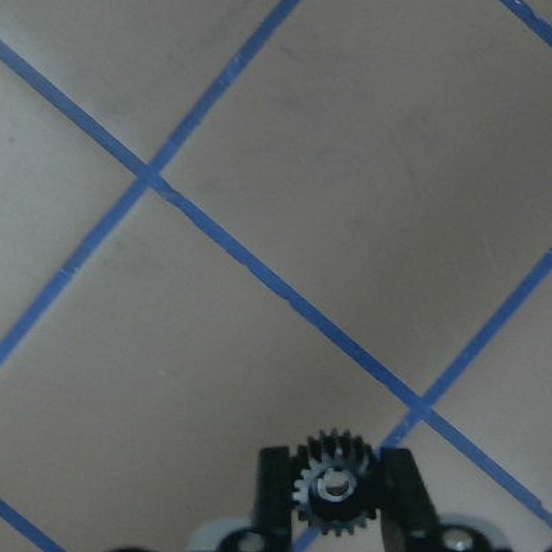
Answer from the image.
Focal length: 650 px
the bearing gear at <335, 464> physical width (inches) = 0.7
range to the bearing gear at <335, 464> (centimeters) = 14.8
